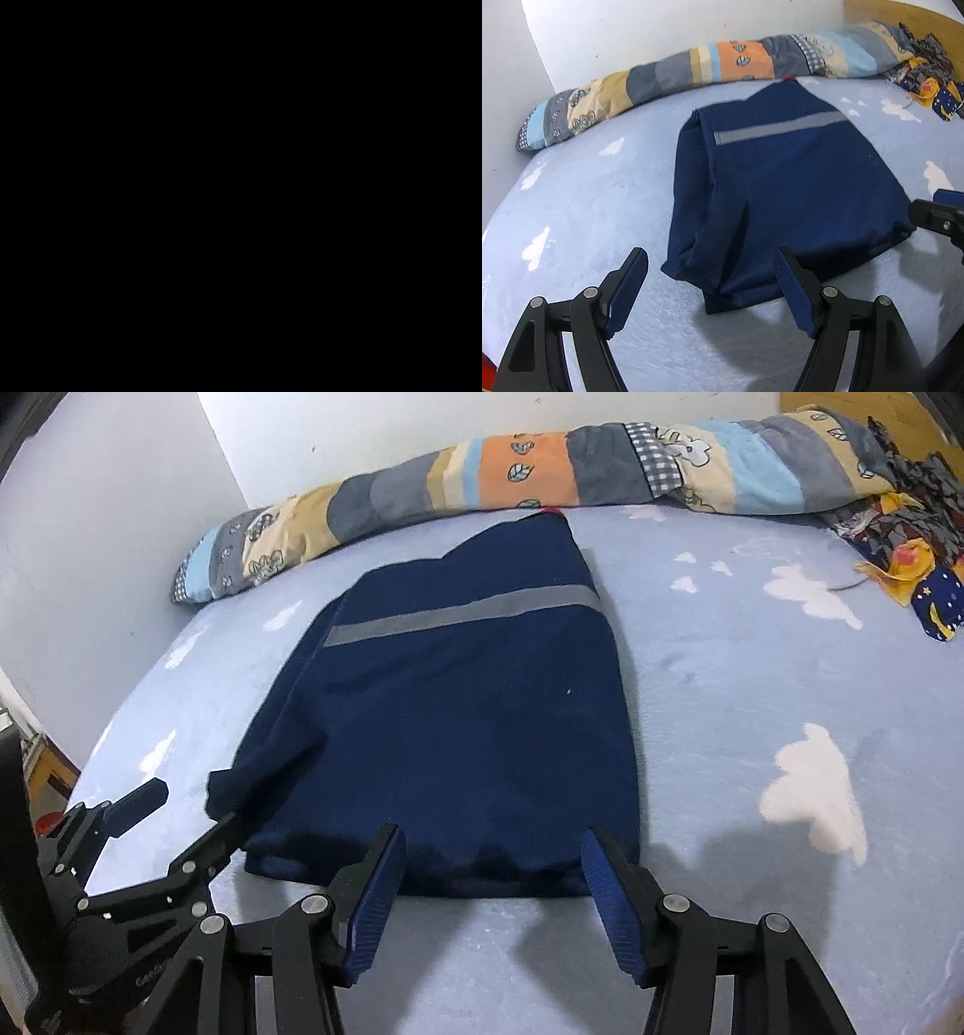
Does the patchwork quilt at [687, 70] sit beyond the 0.2m mark from the camera? Answer: yes
Does the light-blue bedsheet at [586, 194] sit beyond the 0.15m mark from the camera? Answer: yes
Does the spot at [674, 118] sit beyond the 0.21m mark from the camera? Answer: yes
Does the spot at [647, 208] sit beyond the 0.2m mark from the camera? Answer: yes
Does the spot at [824, 167] sit beyond the 0.5m mark from the camera? Answer: no
Does the spot at [615, 241] sit beyond the 0.1m mark from the camera? Answer: yes
distance from camera to the spot at [702, 250]? Answer: It's about 0.151m away.
